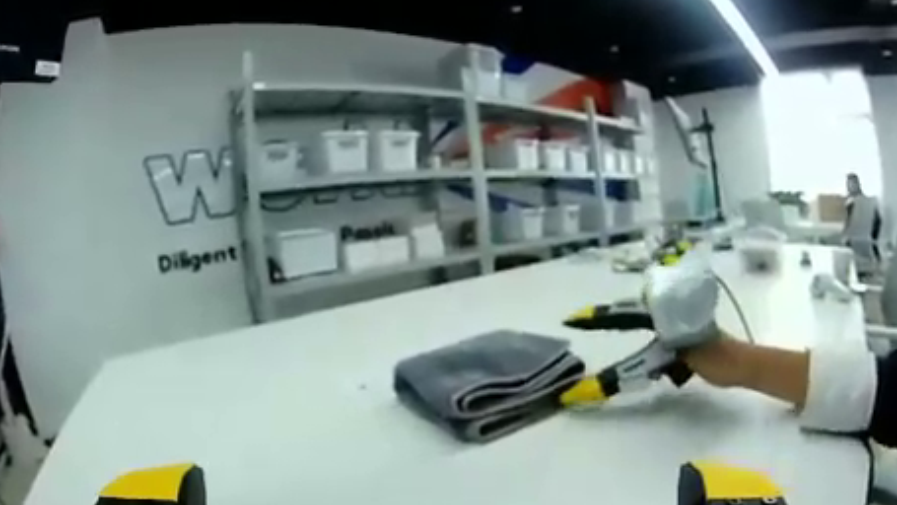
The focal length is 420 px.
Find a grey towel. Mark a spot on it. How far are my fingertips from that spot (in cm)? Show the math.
Where the fingertips would meet: pixel (427, 442), depth: about 12.4 cm
Grey towel: pixel (495, 383), depth: about 41.4 cm
Ahead = object depth - fingertip depth = 41.4 - 12.4 = 29.0 cm
Right of the fingertips: about 6.4 cm
Down from the fingertips: about 5.3 cm
Total distance = sqrt(ahead^2 + right^2 + down^2) = sqrt(29.0^2 + 6.4^2 + 5.3^2) = 30.2 cm
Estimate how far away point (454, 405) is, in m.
0.389
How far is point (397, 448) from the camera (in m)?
0.401
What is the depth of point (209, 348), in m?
0.838
